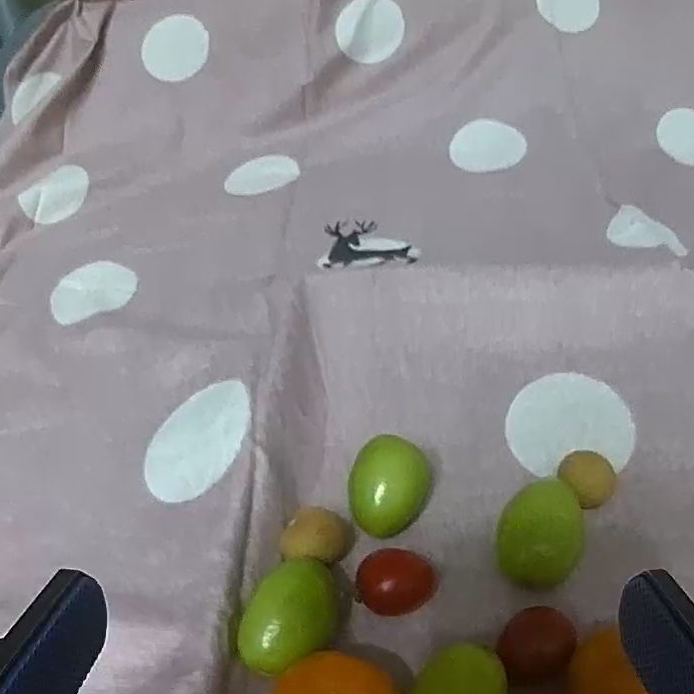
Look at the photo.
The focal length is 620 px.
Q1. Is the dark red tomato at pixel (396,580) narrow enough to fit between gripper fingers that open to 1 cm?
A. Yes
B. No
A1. B

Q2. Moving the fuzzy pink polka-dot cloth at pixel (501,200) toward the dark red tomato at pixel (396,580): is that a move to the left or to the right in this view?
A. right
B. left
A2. B

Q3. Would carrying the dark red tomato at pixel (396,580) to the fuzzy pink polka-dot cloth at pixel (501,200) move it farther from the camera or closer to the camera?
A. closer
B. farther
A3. B

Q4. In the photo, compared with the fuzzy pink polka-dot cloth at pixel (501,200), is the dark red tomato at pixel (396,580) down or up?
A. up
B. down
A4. B

